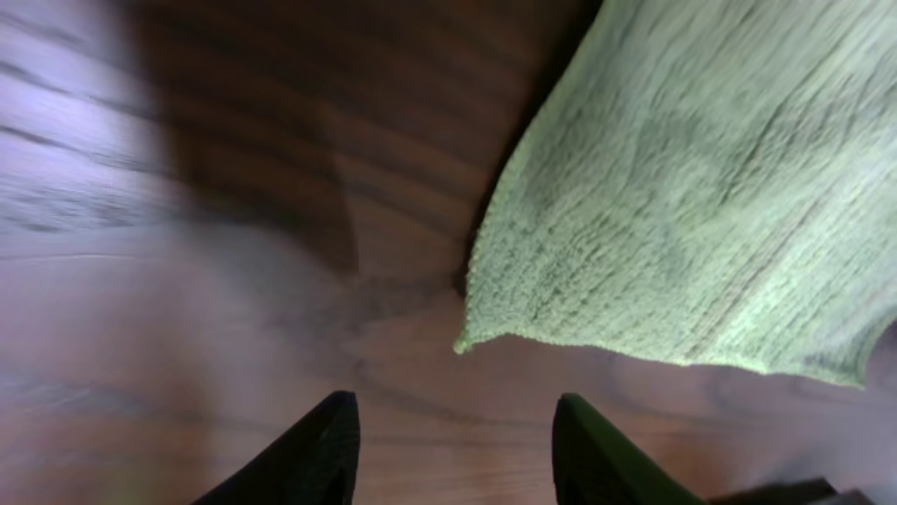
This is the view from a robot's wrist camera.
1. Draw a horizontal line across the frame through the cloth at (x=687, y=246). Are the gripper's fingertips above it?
No.
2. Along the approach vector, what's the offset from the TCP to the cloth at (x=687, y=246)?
2.7 inches.
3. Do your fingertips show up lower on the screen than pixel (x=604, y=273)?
Yes.
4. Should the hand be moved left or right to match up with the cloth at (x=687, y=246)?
Right.
